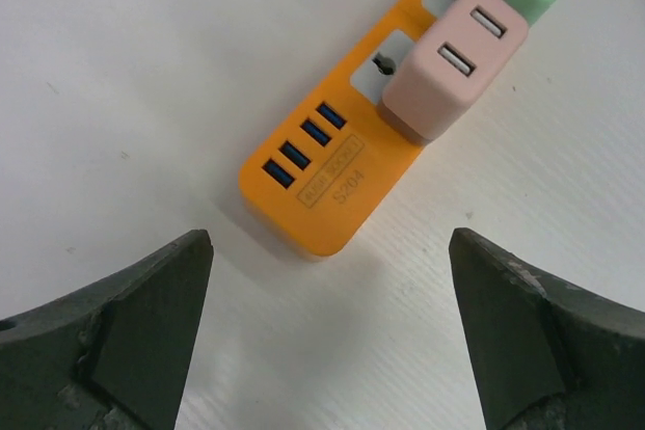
Q: Suppose the image is cut down the middle and the two halves trade places. Would the pink plug then sit in the right-hand half?
A: no
Q: If a strip of tape covers one side edge of the picture far enough to hide the pink plug but not the orange power strip, which edge is it on: left or right?
A: right
